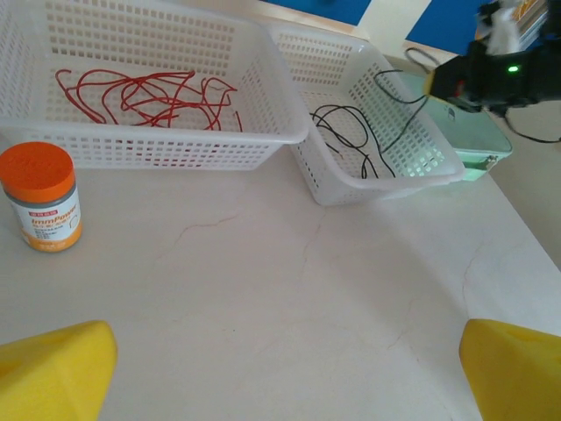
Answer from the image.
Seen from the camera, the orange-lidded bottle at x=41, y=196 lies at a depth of 27.2cm.
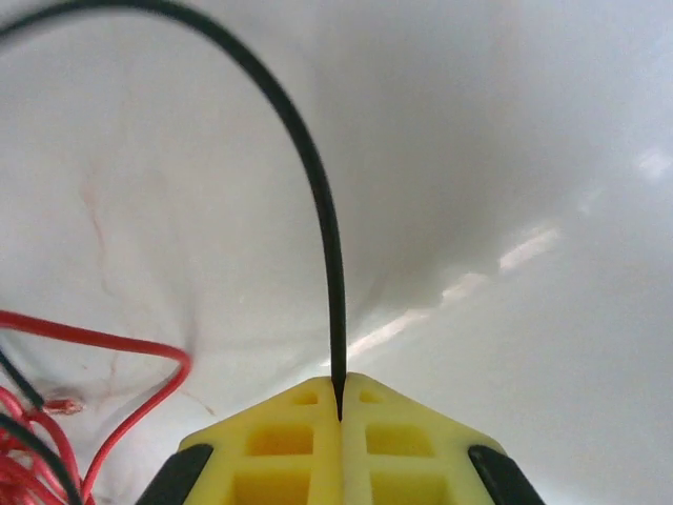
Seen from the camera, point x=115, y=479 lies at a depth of 16.1cm.
